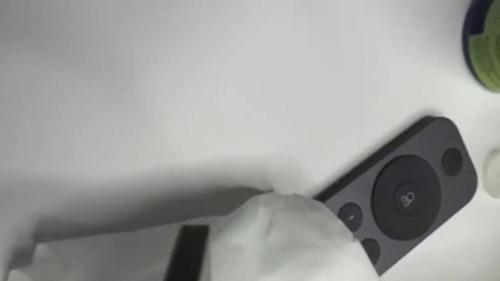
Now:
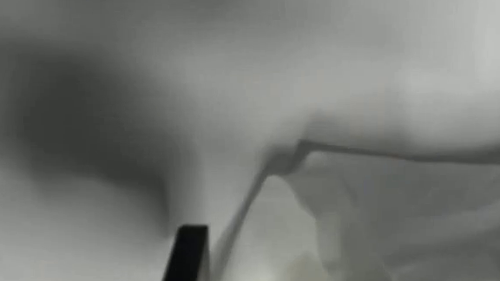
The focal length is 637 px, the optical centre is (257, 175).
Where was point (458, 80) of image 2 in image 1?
[149, 162]
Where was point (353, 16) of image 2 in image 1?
[48, 137]
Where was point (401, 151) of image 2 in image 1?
[120, 224]
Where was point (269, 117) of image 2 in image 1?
[2, 224]
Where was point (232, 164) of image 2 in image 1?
out of view
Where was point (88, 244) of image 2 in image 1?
out of view
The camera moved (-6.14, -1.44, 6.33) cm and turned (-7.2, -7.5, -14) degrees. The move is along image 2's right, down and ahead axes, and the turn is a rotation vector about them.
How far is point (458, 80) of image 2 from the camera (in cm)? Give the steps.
Match in image 1: (149, 162)
Lens distortion: small
With the camera's turn undone = (149, 162) rotated by (7.2, 7.5, 14) degrees = (248, 67)
Shift in x = 248 − 458 = -210 px
Pixels from centre = 248 − 257 = -9 px
Depth = (focal length × move right − pixels from centre × move ahead) ÷ shift = (637 × (-6.14) − (-9) × 6.33) ÷ (-210) = (-3911.18 − (-56.97)) ÷ (-210) = -3854.21 ÷ (-210) = 18.4 cm
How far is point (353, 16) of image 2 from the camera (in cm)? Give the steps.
Match in image 1: (48, 137)
Lens distortion: small
With the camera's turn undone = (48, 137) rotated by (7.2, 7.5, 14) degrees = (158, 20)
Shift in x = 158 − 353 = -195 px
Pixels from centre = 158 − 257 = -99 px
Depth = (focal length × move right − pixels from centre × move ahead) ÷ shift = (637 × (-6.14) − (-99) × 6.33) ÷ (-195) = (-3911.18 − (-626.67)) ÷ (-195) = -3284.51 ÷ (-195) = 16.8 cm
